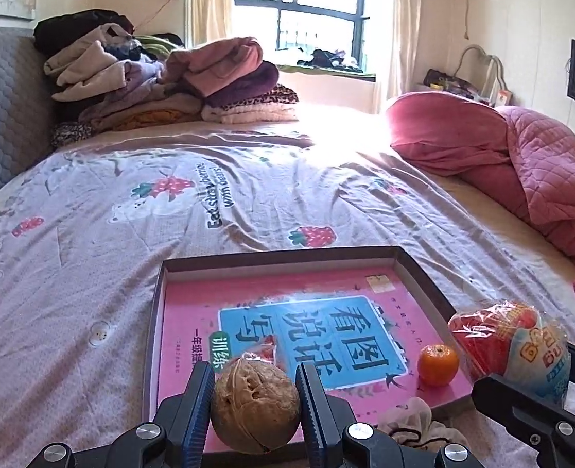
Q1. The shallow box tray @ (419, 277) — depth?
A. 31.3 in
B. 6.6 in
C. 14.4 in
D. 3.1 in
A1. C.

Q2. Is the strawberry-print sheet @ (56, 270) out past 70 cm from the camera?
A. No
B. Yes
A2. A.

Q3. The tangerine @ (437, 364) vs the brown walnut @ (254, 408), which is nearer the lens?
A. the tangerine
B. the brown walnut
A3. B.

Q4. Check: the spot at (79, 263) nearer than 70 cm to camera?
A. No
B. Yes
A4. B.

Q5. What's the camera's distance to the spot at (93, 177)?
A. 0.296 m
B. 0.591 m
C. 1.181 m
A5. B.

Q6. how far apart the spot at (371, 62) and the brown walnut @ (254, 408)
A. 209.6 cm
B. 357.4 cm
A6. B.

